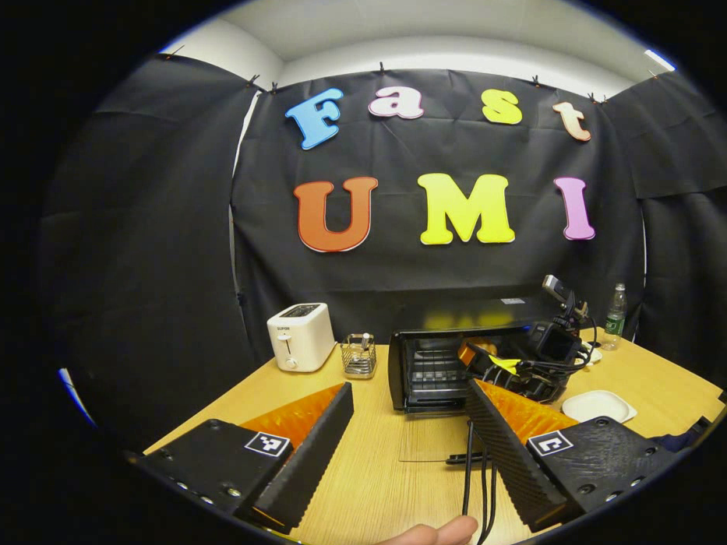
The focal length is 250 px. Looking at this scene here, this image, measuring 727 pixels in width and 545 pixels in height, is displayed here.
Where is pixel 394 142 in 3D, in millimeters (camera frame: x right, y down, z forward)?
(88, -537, 782)

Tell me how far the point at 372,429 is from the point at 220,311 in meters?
0.691

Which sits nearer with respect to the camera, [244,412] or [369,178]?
[244,412]

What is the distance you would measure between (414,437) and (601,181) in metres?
1.164

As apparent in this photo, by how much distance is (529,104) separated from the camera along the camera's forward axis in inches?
25.88

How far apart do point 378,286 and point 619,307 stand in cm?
71.7

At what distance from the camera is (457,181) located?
2.442 ft

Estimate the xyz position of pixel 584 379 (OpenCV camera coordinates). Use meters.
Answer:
(0.441, 0.256, 0.311)

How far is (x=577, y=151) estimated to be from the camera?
0.622m

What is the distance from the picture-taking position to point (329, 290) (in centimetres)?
82.1

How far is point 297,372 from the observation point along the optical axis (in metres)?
0.549

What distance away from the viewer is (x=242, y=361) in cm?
82.0

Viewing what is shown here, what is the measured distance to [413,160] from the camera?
77.2 centimetres

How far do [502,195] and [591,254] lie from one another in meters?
0.423

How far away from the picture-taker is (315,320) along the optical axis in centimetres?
57.6

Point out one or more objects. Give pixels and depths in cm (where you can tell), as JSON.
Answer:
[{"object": "worktop", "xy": [385, 476]}, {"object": "oven", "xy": [428, 367], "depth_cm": 46.2}]

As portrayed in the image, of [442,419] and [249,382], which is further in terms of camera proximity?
[249,382]

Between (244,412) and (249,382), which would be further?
(249,382)
